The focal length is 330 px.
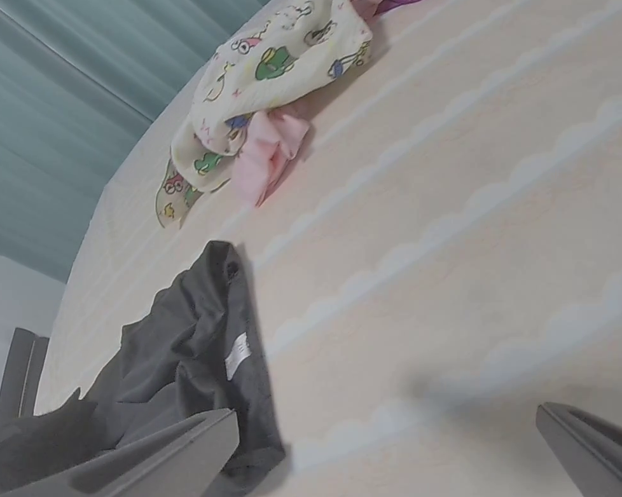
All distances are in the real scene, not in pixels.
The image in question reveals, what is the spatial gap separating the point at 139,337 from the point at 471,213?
344mm

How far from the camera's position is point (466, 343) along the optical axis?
0.129 meters

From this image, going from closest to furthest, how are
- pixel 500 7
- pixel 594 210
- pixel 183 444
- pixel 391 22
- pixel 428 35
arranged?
1. pixel 183 444
2. pixel 594 210
3. pixel 500 7
4. pixel 428 35
5. pixel 391 22

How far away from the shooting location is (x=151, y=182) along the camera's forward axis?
2.356ft

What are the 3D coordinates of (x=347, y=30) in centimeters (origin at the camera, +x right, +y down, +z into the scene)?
(2.7, -20.2, 27.2)

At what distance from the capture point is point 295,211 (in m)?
0.266

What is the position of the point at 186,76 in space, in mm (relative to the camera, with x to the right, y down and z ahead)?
(-633, -823, 1489)

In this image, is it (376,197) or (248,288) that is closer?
(376,197)

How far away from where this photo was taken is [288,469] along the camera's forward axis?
0.536ft

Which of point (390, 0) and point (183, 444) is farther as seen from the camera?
point (390, 0)

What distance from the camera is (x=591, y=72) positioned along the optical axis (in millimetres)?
131

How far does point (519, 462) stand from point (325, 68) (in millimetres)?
319

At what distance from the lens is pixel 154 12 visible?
123.8 centimetres

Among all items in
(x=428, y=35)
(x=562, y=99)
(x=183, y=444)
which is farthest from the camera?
(x=428, y=35)

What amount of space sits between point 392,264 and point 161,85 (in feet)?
5.703

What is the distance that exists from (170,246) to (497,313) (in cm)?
41.2

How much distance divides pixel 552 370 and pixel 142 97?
188.7cm

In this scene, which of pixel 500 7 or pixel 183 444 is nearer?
pixel 183 444

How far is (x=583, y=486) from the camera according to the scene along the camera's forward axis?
51mm

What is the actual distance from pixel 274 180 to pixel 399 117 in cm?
12.9

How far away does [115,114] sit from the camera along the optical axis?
154.9 cm

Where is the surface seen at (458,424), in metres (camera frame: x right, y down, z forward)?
(0.058, 0.073, 0.116)

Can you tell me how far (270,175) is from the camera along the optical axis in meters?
0.292
